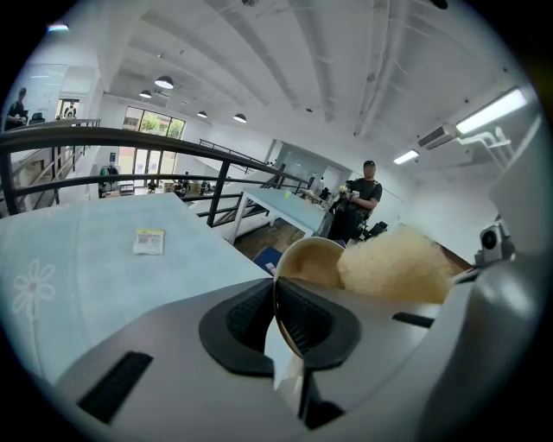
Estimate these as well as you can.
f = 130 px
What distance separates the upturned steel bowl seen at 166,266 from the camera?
No upturned steel bowl visible

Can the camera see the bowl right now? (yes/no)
Yes

